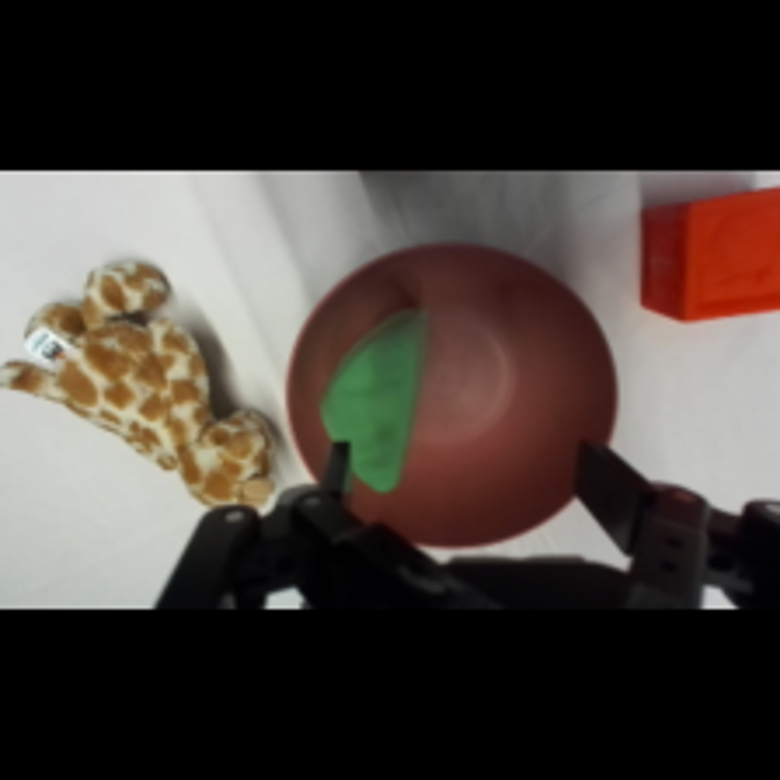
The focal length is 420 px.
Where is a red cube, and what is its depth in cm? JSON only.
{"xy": [712, 259], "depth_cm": 19.6}
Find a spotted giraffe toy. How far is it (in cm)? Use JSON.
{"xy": [147, 388], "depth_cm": 26.2}
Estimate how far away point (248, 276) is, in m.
0.28
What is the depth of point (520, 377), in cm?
27.4
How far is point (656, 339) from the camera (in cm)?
25.6
